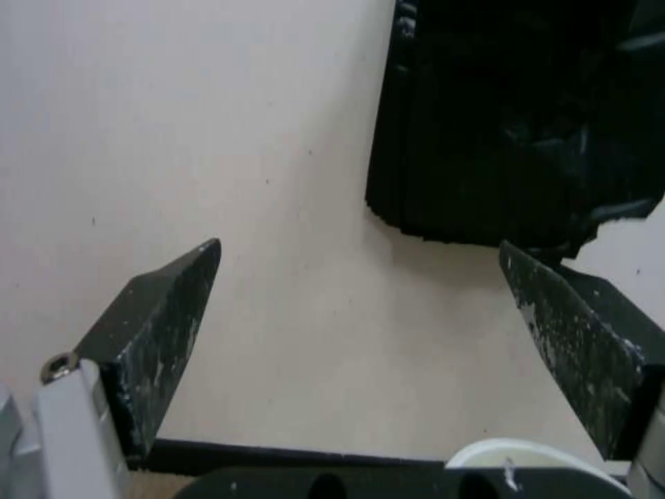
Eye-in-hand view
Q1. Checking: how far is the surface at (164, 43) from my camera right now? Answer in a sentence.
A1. Seen from the camera, the surface at (164, 43) lies at a depth of 18.4 inches.

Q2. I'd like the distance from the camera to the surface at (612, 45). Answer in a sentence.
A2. The scene depth at the surface at (612, 45) is 16.0 inches.

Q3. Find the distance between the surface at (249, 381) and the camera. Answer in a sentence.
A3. The distance from the camera to the surface at (249, 381) is 23.7 inches.

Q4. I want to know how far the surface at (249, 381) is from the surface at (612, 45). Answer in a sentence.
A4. The vector from the surface at (249, 381) to the surface at (612, 45) has a length of 25.1 inches.

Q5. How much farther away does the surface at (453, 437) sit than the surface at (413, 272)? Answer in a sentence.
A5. Measured from the camera, the surface at (453, 437) sits behind the surface at (413, 272) by 3.4 inches.

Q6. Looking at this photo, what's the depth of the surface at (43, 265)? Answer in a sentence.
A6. In camera coordinates, the surface at (43, 265) has a depth of 21.2 inches.

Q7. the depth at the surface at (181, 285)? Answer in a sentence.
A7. The depth of the surface at (181, 285) is 3.8 inches.

